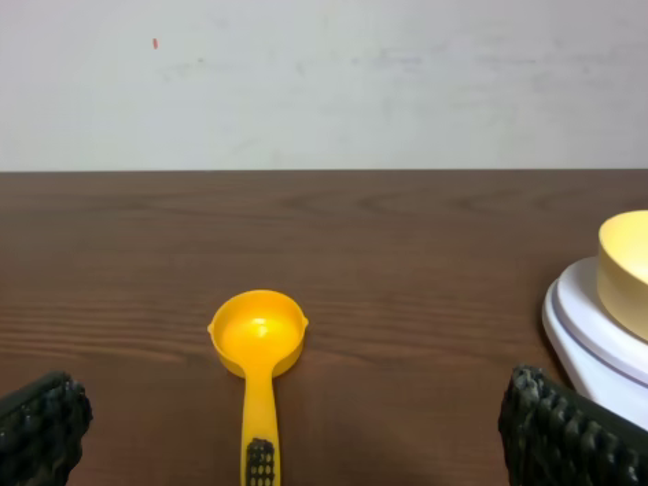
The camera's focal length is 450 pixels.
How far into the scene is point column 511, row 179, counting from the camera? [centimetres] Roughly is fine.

56 centimetres

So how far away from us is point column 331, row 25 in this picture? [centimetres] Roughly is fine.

52 centimetres

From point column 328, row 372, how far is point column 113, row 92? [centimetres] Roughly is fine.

47 centimetres

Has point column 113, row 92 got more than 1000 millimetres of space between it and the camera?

no

